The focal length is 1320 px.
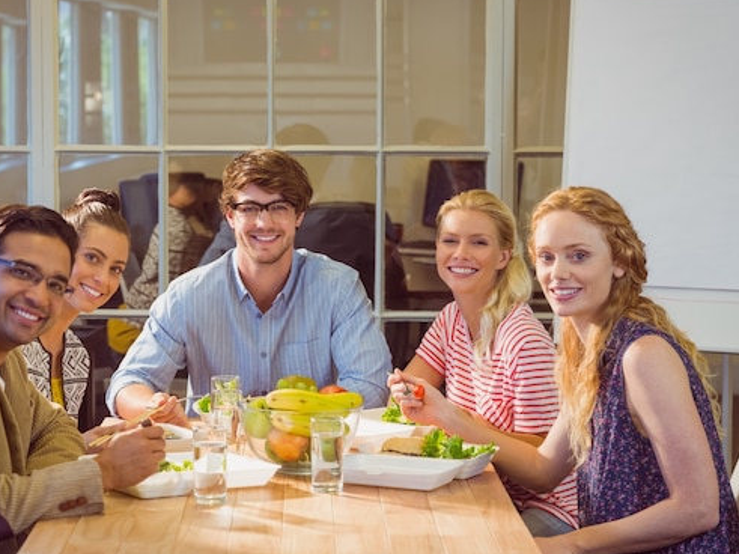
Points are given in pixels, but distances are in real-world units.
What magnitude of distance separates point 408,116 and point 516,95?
0.35 meters

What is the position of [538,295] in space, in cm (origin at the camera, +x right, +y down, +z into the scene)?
(54, 6, 420)

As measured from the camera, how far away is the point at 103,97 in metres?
4.21

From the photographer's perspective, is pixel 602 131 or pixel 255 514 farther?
pixel 602 131

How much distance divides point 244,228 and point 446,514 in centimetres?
123

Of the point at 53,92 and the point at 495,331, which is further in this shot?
the point at 53,92

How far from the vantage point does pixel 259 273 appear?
3216mm

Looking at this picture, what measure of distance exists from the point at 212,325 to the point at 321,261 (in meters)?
0.32

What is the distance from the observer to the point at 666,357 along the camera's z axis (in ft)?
7.58

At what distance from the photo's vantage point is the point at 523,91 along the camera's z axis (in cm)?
417

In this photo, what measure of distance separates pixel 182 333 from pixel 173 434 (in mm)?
672

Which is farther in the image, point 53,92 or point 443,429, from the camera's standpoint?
point 53,92

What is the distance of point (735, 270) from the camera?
3696 millimetres

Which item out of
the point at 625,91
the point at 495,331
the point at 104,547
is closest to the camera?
the point at 104,547

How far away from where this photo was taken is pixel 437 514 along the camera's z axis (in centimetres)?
211

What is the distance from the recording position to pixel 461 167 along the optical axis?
4.20m

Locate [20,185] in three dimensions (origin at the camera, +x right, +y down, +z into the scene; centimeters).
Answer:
(-113, -29, 421)

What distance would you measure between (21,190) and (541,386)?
6.84ft

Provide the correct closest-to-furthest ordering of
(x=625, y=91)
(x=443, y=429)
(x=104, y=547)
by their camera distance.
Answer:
(x=104, y=547)
(x=443, y=429)
(x=625, y=91)

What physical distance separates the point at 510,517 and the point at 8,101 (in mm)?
2690

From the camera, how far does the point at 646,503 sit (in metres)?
2.38

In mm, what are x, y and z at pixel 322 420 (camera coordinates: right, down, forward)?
(-77, 237, 2170)

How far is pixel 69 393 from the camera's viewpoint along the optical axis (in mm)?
3174
